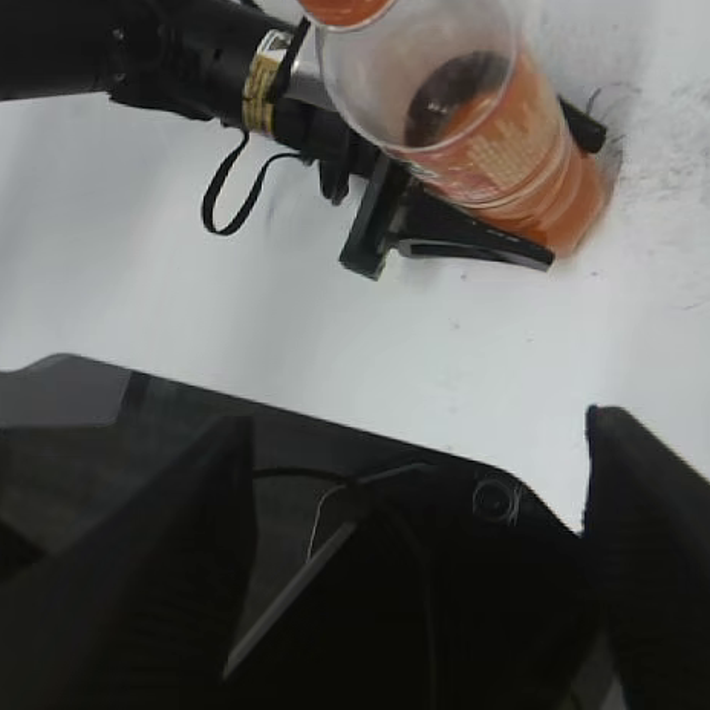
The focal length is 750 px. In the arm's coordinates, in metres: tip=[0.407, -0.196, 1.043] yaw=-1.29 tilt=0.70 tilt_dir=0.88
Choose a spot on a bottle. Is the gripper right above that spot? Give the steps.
Bottle: at (432, 74)
Spot straight below the gripper: (644, 432)
Error right in the image ≈ -0.025 m
Error up in the image ≈ 0.101 m
Image right, in the arm's axes = (cos(yaw), sin(yaw)) = (cos(-1.29), sin(-1.29)) = (0.277, -0.961)
Image up, in the arm's axes = (-sin(yaw), cos(yaw)) = (0.961, 0.277)
Move = error right · image right + error up · image up = -0.025 · (0.277, -0.961) + 0.101 · (0.961, 0.277) = (0.090, 0.052) m
Target = tip + move = (0.407, -0.196) + (0.090, 0.052) = (0.497, -0.144) m
Distance to move = √(0.090² + 0.052²) = 0.104 m
Lined up (within 0.02 m)? 0.104 ≥ 0.02, so no
